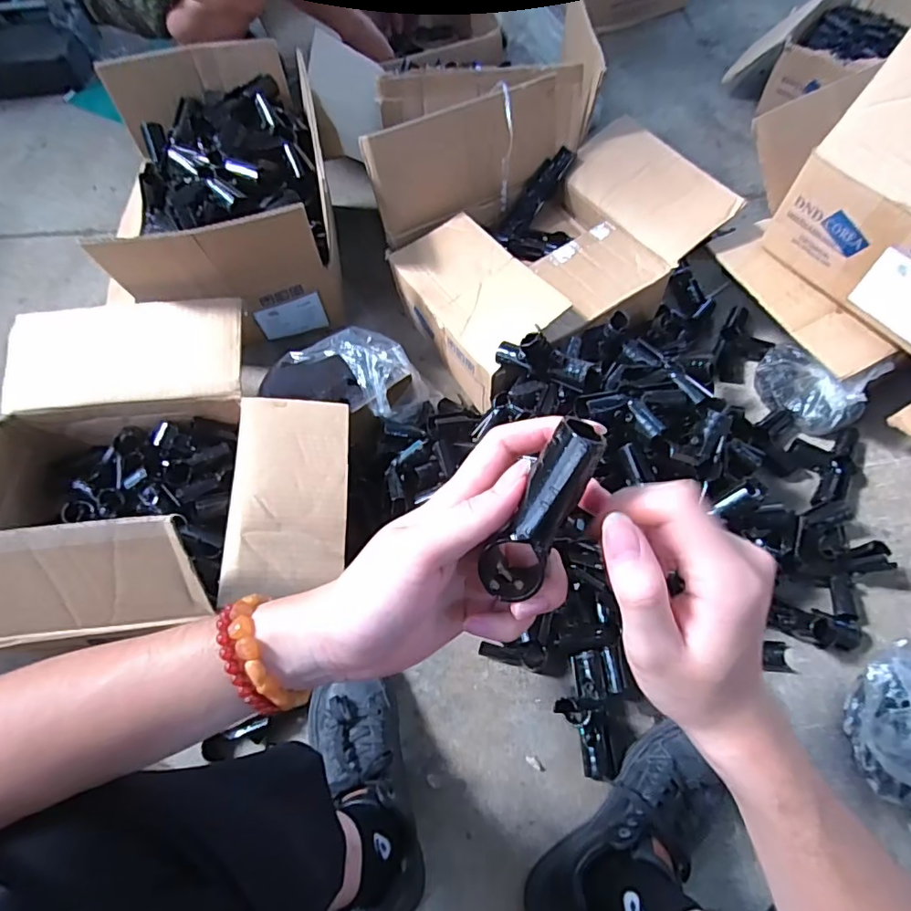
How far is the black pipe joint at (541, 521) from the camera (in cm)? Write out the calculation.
Opposite edges: (585, 420), (496, 598)
True size ≈ 8.7 cm
Size in pixels = √((585 - 496)² + (598 - 420)²) = 199 px
Focal length ≈ 540 px
Depth = focal length · true size / size in pixels = 540 · 8.7 / 199 = 23.6 cm
